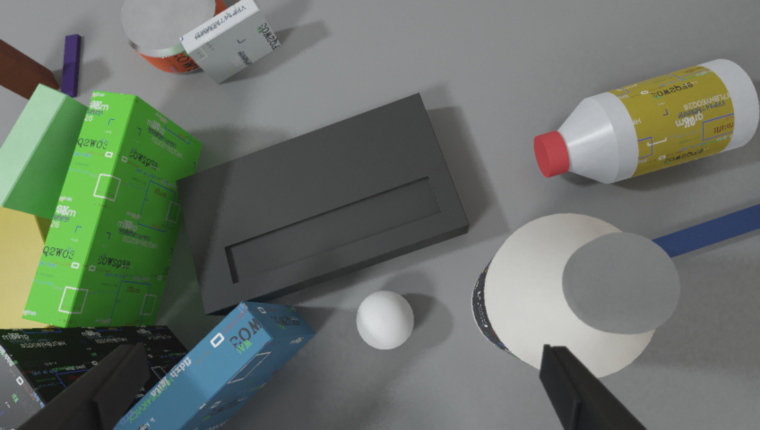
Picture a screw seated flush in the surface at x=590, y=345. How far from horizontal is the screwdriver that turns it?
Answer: 28 degrees
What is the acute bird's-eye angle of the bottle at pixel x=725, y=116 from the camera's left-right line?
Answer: 15 degrees
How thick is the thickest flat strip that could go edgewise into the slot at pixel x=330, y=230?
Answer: 28 mm
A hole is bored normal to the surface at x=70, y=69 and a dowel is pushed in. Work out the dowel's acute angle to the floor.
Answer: 88 degrees
